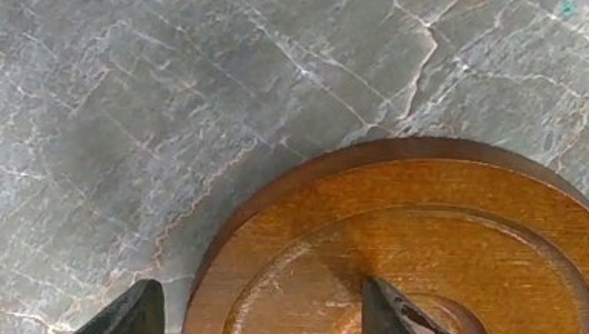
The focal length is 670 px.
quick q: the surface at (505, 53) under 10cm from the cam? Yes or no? No.
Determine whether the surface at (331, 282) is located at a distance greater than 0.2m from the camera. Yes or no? No.
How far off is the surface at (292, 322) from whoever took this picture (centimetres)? Estimated at 15.4cm.
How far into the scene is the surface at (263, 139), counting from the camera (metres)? It's roughly 0.144m from the lens.
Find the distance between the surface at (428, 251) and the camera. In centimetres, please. About 14.7cm.
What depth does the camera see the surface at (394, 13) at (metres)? Looks like 0.133m.
